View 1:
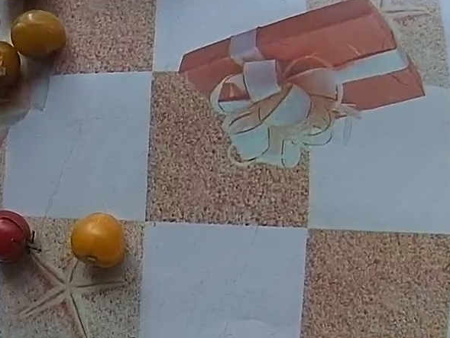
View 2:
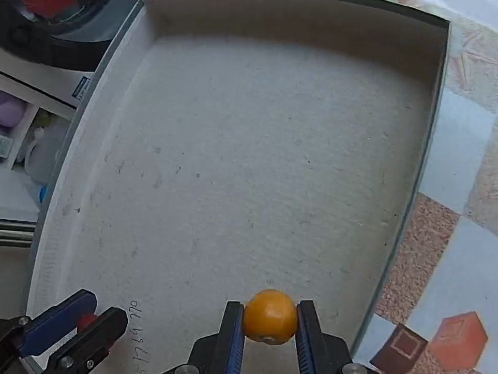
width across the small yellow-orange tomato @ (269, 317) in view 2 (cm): 1.9
